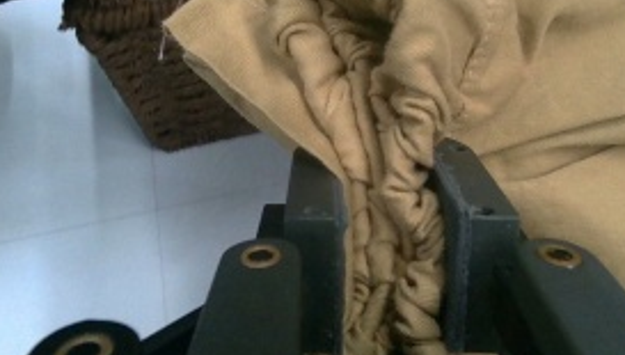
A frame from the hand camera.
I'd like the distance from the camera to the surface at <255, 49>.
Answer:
0.100 m
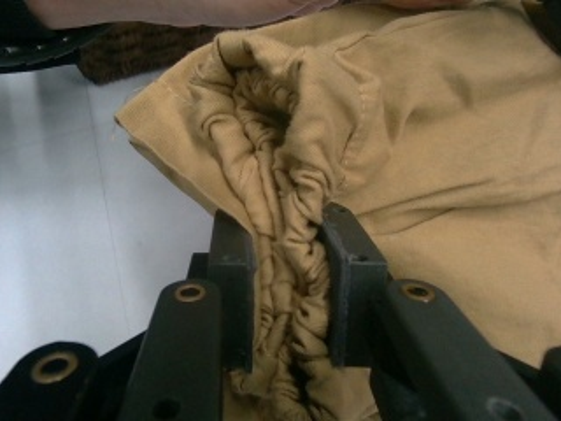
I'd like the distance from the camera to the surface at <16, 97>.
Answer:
0.269 m
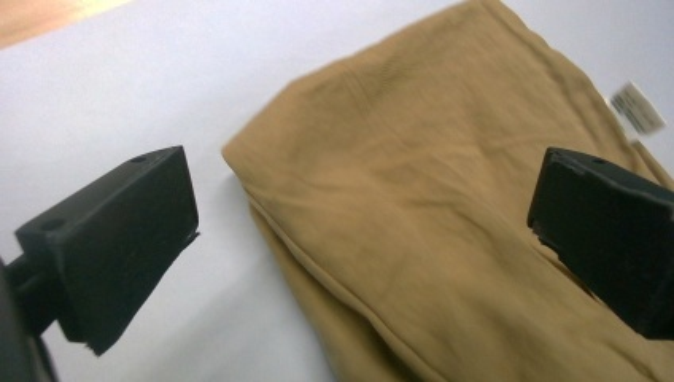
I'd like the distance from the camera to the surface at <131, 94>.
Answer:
0.181 m
